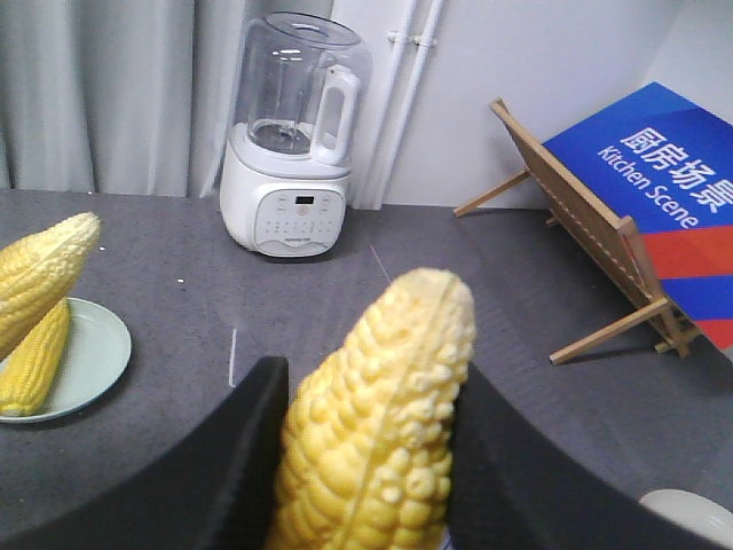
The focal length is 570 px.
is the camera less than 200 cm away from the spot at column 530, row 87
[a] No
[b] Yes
b
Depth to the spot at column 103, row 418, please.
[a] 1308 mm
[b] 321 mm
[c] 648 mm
c
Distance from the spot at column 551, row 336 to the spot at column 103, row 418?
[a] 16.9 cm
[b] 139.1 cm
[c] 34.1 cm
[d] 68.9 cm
d
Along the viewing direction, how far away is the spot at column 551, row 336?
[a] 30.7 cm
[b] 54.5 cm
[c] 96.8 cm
c
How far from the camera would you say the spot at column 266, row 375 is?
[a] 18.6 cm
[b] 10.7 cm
b
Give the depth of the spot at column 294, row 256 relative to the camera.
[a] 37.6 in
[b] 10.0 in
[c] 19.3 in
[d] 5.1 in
a
